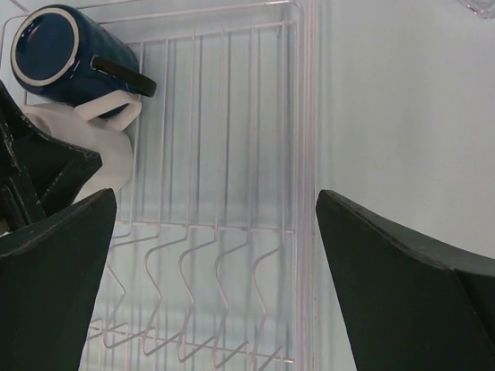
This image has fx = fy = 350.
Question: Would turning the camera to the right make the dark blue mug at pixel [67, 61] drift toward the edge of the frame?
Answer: yes

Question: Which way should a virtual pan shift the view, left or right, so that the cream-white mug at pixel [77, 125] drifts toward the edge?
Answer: right

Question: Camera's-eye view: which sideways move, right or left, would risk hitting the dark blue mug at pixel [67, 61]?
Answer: left

